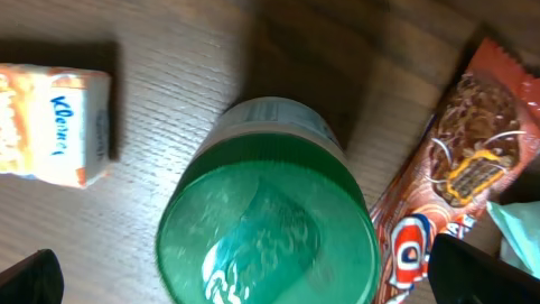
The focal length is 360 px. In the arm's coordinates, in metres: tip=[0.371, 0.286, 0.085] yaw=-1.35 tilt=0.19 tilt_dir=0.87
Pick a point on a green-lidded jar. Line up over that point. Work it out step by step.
Green-lidded jar: at (268, 237)
Where the gripper would land: (239, 256)
Offset right in the picture: about 0.008 m
Offset up in the picture: about 0.006 m
Picture right, in the arm's axes = (cos(yaw), sin(yaw)) = (cos(-1.35), sin(-1.35)) = (0.219, -0.976)
Picture up, in the arm's axes = (-sin(yaw), cos(yaw)) = (0.976, 0.219)
Move = offset right * picture right + offset up * picture up = 0.008 * (0.219, -0.976) + 0.006 * (0.976, 0.219) = (0.008, -0.006) m
Target = tip + move = (0.371, 0.286) + (0.008, -0.006) = (0.379, 0.280) m
Distance to move = sqrt(0.008^2 + (-0.006)^2) = 0.010 m
Lined up before the move (within 0.02 m)? 0.010 < 0.02, so yes
